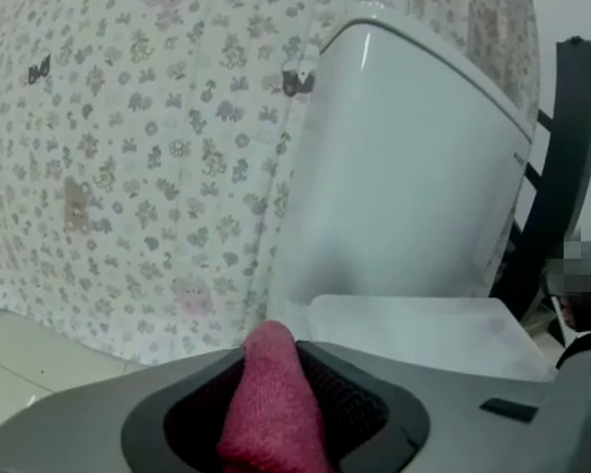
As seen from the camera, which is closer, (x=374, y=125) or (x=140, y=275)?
(x=374, y=125)

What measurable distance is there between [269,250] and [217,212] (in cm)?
13.0

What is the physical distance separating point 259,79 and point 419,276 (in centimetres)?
40.8

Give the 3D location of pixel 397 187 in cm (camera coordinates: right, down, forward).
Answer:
(10.6, -5.0, 21.4)

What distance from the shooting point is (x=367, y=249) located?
23.6 cm

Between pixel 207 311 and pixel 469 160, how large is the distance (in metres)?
0.56

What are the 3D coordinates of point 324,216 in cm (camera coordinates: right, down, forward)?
(2.9, -2.0, 21.4)

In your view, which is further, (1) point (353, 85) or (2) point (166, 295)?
(2) point (166, 295)

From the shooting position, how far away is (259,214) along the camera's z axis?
0.42m

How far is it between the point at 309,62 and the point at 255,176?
0.785 ft

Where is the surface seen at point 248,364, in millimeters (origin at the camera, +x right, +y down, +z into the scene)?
(-21, 58, 89)

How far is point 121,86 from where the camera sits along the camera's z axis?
0.28 metres

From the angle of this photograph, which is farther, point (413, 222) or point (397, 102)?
point (413, 222)

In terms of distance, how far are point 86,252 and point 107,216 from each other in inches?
4.62

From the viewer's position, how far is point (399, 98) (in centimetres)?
17.7

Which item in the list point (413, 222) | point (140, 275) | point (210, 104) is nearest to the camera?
point (413, 222)

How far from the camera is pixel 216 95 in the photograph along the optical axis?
0.33m

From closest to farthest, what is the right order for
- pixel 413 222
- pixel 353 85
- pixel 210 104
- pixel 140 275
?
pixel 353 85, pixel 413 222, pixel 210 104, pixel 140 275

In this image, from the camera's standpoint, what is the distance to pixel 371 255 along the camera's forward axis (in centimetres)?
24.0

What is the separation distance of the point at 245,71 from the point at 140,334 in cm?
64.6

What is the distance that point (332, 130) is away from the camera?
190 mm

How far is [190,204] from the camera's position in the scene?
38.9cm

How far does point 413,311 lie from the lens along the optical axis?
21.7 centimetres
